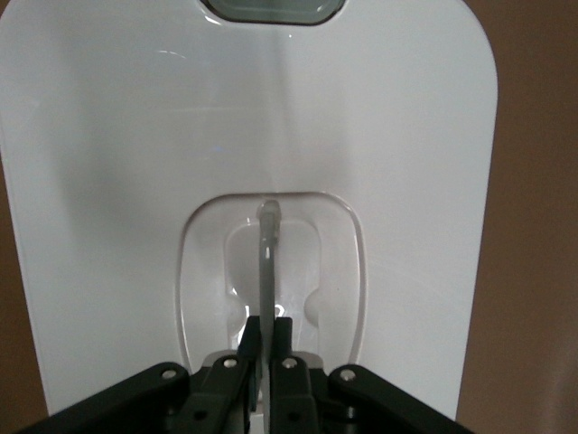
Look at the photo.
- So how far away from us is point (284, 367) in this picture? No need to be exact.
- ~116mm
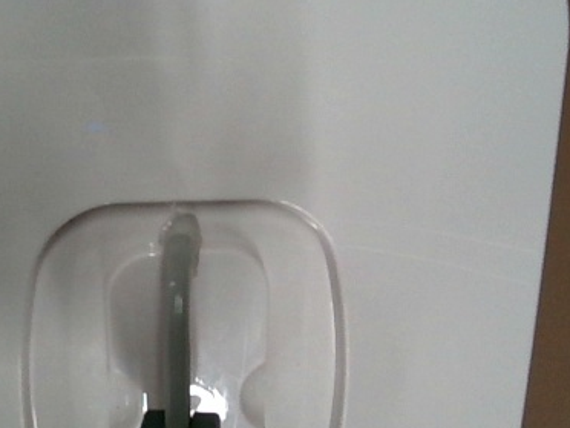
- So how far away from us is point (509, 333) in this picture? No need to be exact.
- ~220mm
